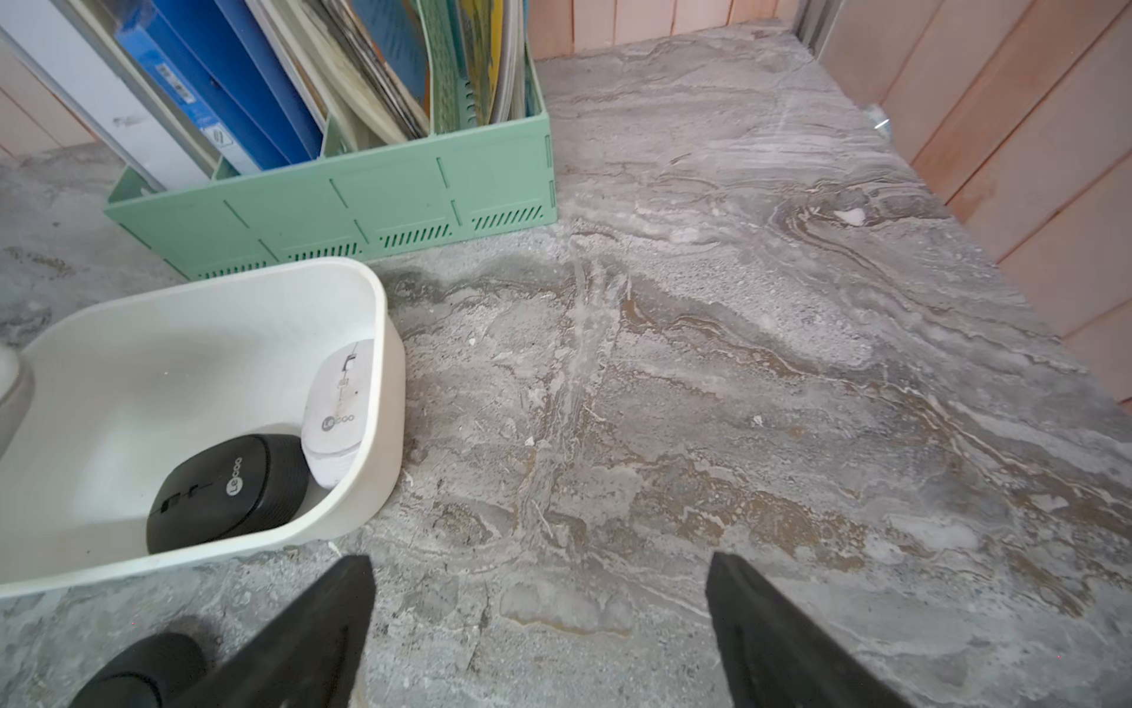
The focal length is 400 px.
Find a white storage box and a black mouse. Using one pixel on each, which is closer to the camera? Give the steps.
White storage box: at (174, 370), depth ≈ 31.8 cm
Black mouse: at (233, 490), depth ≈ 23.0 cm
Comparison: 23.0 < 31.8
Closer to the camera: black mouse
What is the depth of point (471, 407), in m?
0.276
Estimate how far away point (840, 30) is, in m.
0.451
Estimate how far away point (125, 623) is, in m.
0.235
